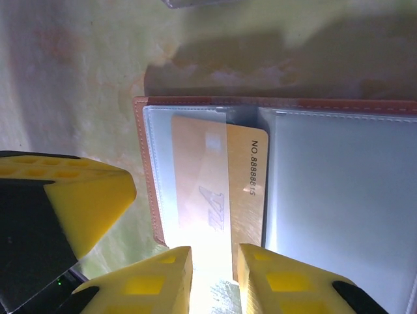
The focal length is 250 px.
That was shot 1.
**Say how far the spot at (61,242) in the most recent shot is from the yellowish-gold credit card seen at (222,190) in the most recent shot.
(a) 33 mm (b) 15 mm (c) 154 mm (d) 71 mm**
d

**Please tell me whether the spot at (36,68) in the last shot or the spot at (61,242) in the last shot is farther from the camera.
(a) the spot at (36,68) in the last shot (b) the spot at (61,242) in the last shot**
a

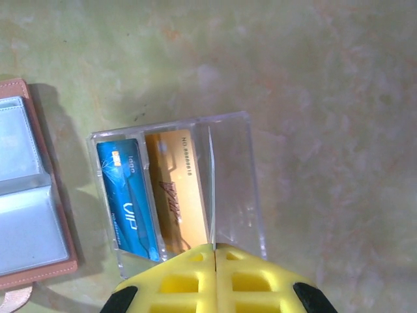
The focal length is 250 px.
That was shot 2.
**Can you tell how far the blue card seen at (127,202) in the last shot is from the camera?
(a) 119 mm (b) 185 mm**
b

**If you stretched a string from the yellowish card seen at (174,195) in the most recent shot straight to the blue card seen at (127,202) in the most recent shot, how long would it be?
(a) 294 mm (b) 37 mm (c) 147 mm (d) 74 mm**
b

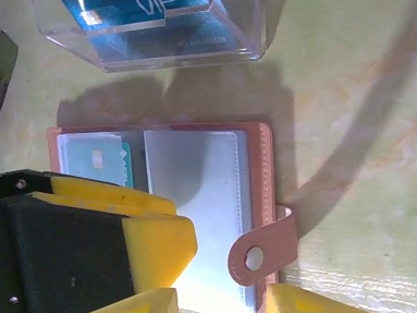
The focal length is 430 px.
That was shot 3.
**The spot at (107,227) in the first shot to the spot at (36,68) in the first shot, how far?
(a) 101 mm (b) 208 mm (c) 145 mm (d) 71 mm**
b

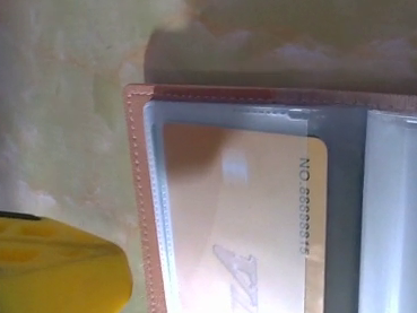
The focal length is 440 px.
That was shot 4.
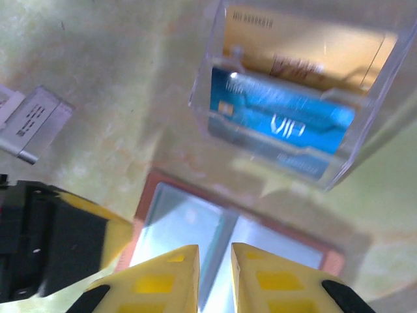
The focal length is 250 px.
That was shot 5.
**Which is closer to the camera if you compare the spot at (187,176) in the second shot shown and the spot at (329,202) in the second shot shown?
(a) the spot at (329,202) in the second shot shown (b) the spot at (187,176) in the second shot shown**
b

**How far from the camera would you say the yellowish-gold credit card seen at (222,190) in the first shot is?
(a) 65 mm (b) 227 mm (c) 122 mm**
c

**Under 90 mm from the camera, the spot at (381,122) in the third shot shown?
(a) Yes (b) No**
b

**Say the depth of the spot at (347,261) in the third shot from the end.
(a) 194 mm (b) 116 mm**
a

